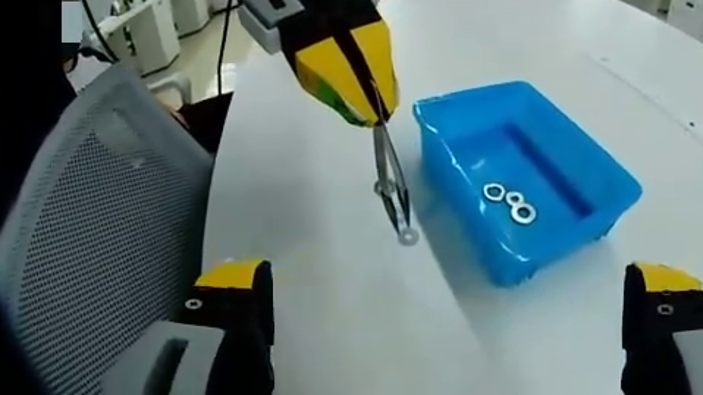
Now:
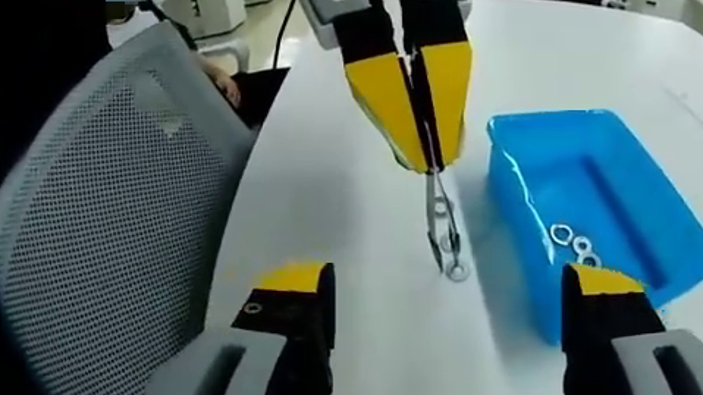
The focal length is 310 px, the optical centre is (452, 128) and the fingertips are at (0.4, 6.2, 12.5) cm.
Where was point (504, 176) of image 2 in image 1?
[435, 153]
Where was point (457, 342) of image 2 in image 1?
[418, 296]
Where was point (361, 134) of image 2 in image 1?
[310, 139]
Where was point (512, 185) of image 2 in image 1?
[444, 159]
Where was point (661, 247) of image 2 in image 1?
[586, 189]
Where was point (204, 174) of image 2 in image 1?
[174, 197]
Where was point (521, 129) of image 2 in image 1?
[445, 110]
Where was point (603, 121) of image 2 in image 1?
[519, 90]
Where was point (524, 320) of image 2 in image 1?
[472, 269]
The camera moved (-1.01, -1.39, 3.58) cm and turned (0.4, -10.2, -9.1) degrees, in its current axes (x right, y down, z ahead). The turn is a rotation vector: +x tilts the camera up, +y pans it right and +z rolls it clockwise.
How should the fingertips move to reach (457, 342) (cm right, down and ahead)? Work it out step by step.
Match in image 1: (418, 296)
Lens distortion: too large to triangulate
Depth ≈ 14.8 cm
Right of the camera ≈ 0.3 cm
Down from the camera ≈ 12.4 cm
Offset = (right, down, depth) - fingertips = (0.3, 12.4, 14.8) - (0.4, 6.2, 12.5) = (-0.1, 6.2, 2.3) cm
Between the fingers? no
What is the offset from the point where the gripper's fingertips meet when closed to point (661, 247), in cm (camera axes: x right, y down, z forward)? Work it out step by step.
Match in image 1: (586, 189)
Lens distortion: too large to triangulate
Depth ≈ 18.1 cm
Right of the camera ≈ 15.6 cm
Down from the camera ≈ 8.9 cm
Offset = (right, down, depth) - fingertips = (15.6, 8.9, 18.1) - (0.4, 6.2, 12.5) = (15.2, 2.7, 5.6) cm
Between the fingers? no
